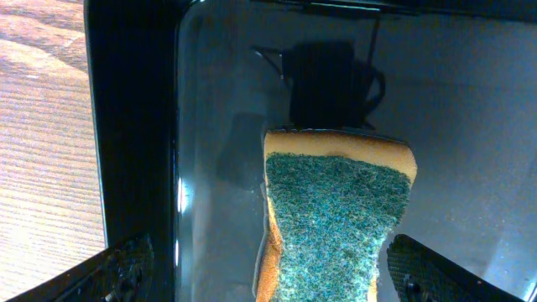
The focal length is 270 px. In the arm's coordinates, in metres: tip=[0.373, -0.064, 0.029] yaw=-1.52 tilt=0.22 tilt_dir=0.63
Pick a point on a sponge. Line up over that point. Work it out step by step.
Sponge: pixel (340, 174)
Where the gripper would land: (271, 237)
Error right in the image ≈ 0.023 m
Error up in the image ≈ 0.025 m
Image right, in the arm's axes = (cos(yaw), sin(yaw)) = (cos(-1.52), sin(-1.52)) = (0.051, -0.999)
Image up, in the arm's axes = (-sin(yaw), cos(yaw)) = (0.999, 0.051)
Move = error right · image right + error up · image up = 0.023 · (0.051, -0.999) + 0.025 · (0.999, 0.051) = (0.026, -0.022) m
Target = tip + move = (0.373, -0.064) + (0.026, -0.022) = (0.399, -0.086) m
Distance to move = √(0.026² + (-0.022)²) = 0.034 m
Lined up already (within 0.02 m)? 0.034 ≥ 0.02, so no
